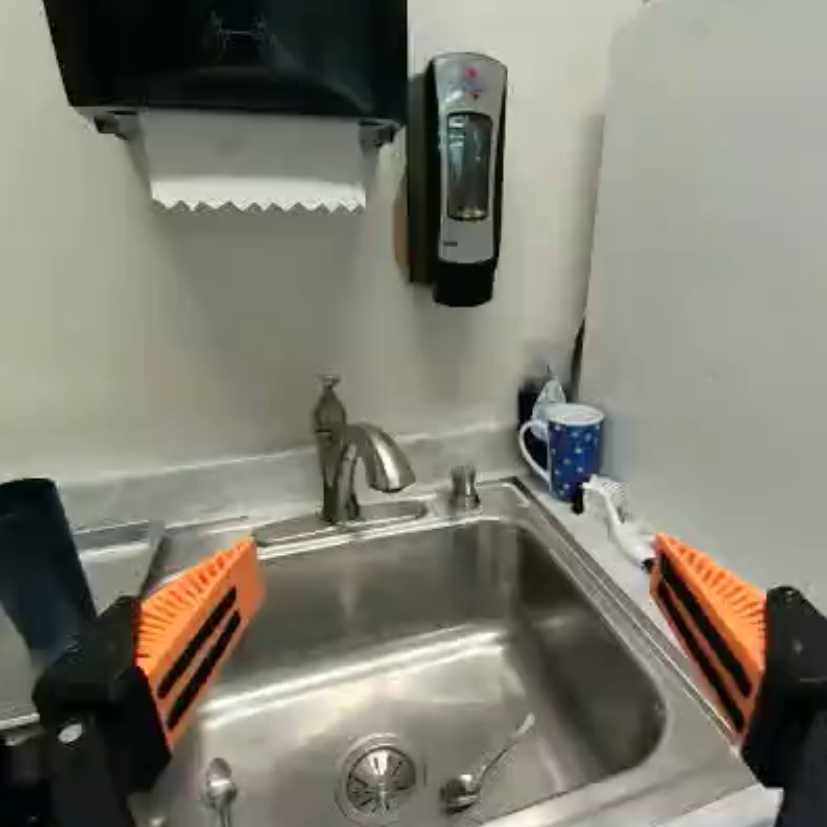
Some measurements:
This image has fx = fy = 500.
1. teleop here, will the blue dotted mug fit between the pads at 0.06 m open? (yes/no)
No.
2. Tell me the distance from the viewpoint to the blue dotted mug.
0.750 m.
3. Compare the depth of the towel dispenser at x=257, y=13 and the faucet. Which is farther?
The faucet.
